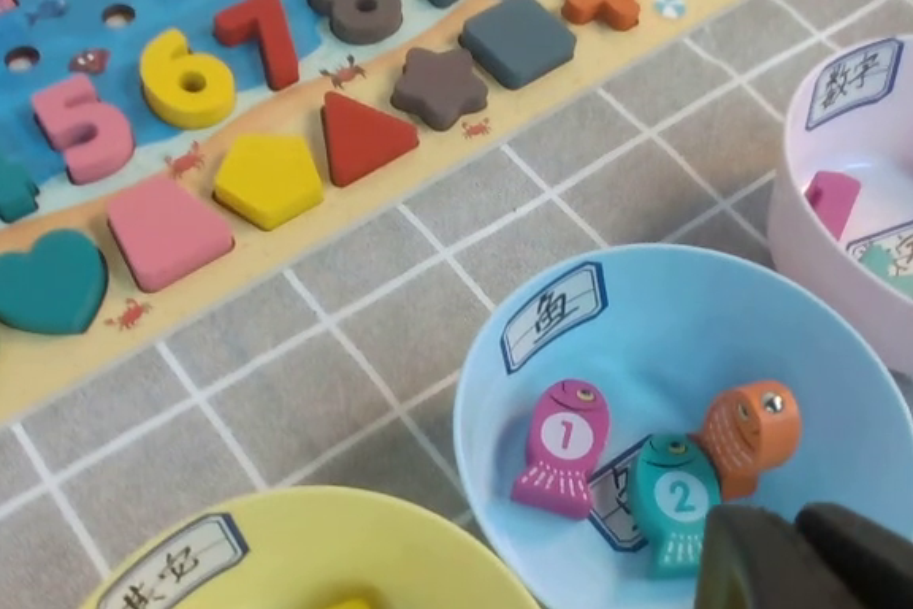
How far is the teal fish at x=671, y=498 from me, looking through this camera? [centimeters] 27.2 centimeters
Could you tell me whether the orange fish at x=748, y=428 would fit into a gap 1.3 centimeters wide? no
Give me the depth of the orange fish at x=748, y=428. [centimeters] 25.9 centimeters
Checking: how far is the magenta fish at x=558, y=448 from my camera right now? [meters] 0.276 meters
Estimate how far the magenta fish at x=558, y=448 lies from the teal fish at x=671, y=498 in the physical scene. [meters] 0.034 meters
